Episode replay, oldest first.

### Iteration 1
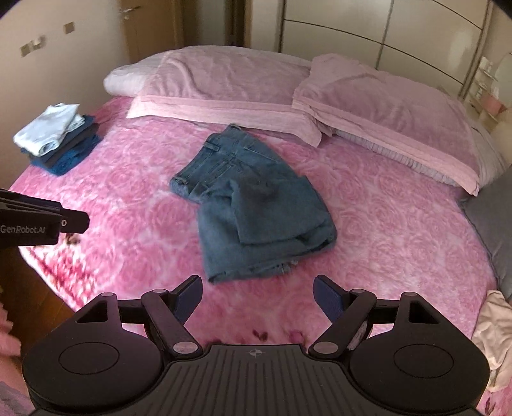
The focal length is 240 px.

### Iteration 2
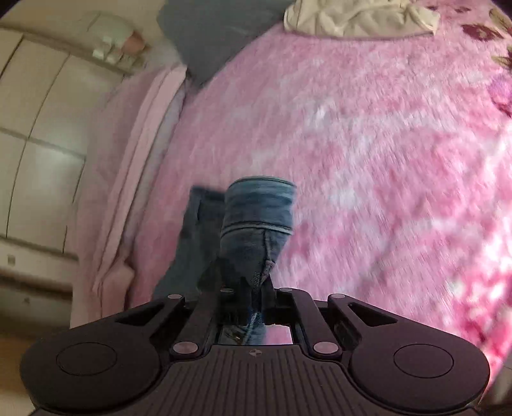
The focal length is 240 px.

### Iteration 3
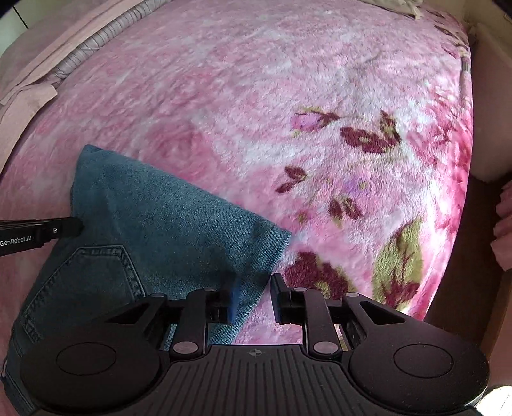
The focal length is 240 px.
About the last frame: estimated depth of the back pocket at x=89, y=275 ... 172 mm
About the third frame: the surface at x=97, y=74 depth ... 396 mm
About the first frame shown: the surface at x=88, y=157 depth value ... 710 mm
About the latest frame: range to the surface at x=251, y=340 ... 172 mm
